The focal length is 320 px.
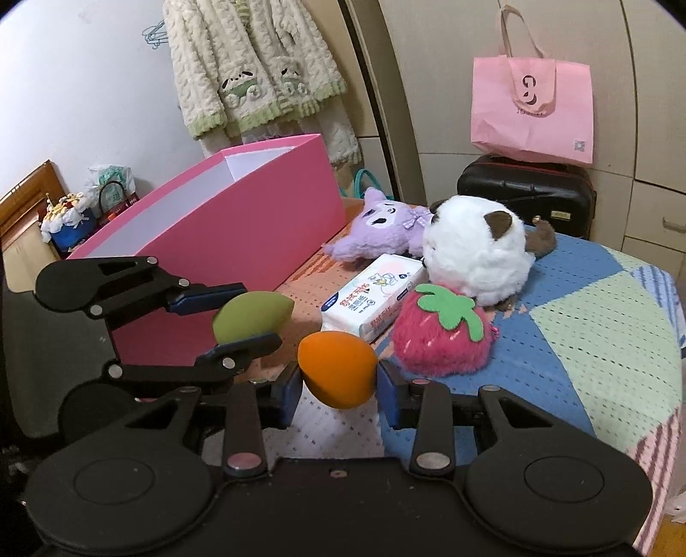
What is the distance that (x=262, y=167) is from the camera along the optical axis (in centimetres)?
24.7

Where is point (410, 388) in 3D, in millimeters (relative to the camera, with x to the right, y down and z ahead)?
(25, 31, 105)

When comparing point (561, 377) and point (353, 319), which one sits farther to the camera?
point (353, 319)

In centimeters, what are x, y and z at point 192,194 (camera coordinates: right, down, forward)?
(-19.8, -14.3, 38.9)

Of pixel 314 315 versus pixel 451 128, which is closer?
pixel 314 315

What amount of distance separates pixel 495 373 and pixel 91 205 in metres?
1.379

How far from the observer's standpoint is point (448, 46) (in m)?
0.619

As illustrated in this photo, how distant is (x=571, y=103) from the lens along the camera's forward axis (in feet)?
1.506

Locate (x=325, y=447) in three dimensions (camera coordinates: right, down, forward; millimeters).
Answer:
(-6, 84, 167)

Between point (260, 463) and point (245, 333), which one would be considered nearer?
point (260, 463)

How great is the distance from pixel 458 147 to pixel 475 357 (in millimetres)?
874

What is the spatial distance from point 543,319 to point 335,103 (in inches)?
43.92

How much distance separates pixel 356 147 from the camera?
1.159 meters

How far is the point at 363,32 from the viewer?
0.814 m

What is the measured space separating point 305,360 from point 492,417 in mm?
88

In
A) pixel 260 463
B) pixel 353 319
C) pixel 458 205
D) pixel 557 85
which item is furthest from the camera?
pixel 557 85

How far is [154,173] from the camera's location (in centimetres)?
122.3

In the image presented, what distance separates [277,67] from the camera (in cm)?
81.2

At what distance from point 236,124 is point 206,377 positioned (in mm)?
926

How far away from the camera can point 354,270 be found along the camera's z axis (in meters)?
0.287

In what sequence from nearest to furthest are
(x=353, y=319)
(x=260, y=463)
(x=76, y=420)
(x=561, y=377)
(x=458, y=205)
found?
(x=260, y=463) < (x=76, y=420) < (x=561, y=377) < (x=458, y=205) < (x=353, y=319)

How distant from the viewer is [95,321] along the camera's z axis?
0.131 m

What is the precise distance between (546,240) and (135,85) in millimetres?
1600
